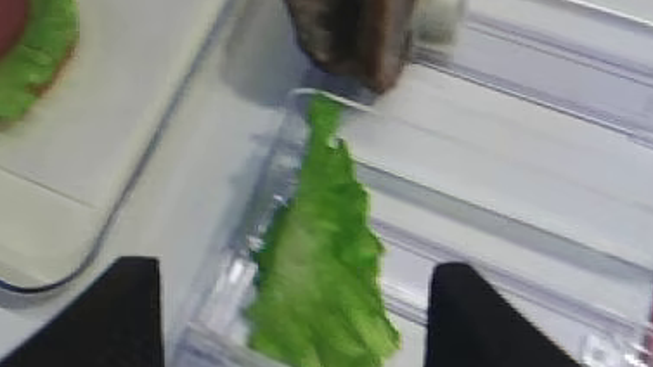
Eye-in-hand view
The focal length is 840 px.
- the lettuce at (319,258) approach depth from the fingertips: 15.7 cm.
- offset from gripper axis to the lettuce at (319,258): Right 0.6 cm, then down 8.5 cm.
